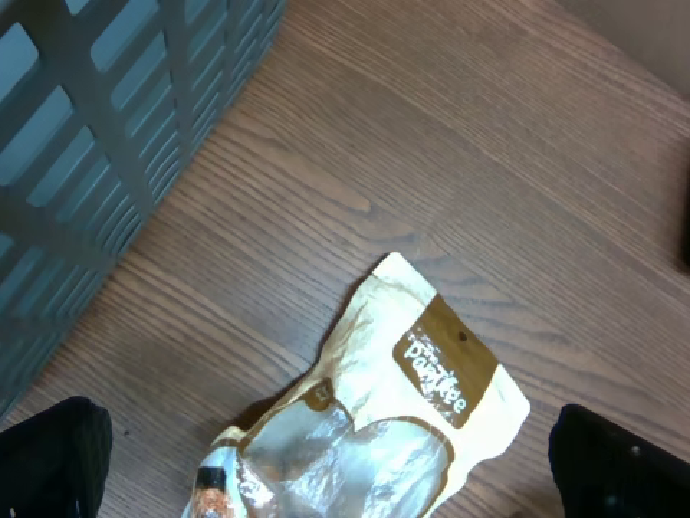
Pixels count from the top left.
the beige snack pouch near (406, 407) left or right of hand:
right
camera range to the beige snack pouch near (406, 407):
294 mm
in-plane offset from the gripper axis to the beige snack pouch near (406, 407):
right by 50 mm, down by 140 mm
